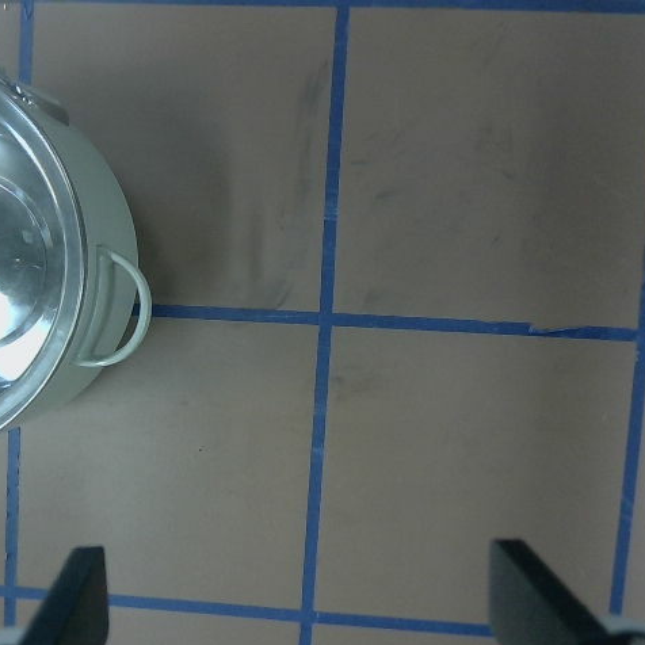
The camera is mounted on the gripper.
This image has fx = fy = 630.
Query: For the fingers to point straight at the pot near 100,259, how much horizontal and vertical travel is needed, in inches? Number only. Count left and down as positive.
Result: 3.8, -3.0
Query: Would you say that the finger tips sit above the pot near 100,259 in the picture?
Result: no
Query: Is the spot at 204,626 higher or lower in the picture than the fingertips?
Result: lower
